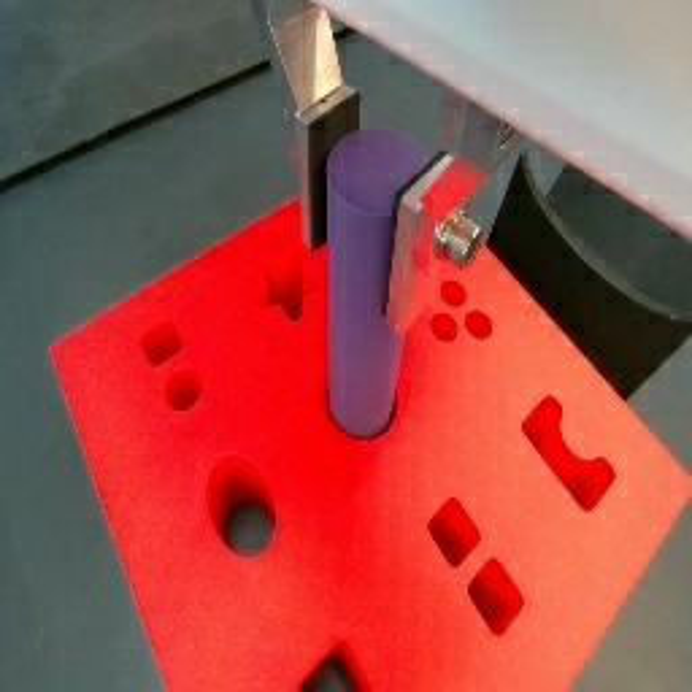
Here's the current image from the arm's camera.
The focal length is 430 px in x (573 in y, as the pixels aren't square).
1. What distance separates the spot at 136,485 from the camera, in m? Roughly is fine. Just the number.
0.18
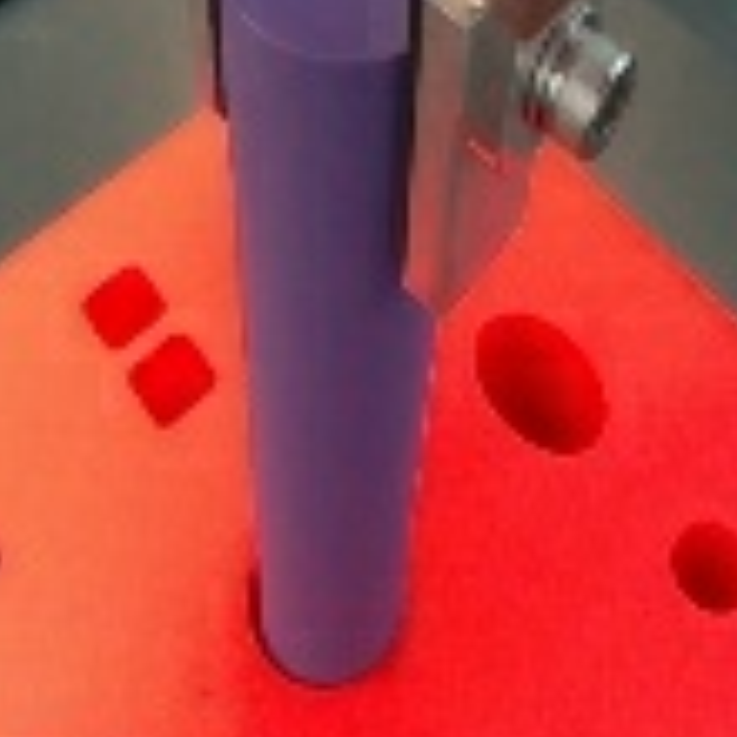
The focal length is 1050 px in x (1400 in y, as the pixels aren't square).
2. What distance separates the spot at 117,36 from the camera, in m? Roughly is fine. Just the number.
0.42
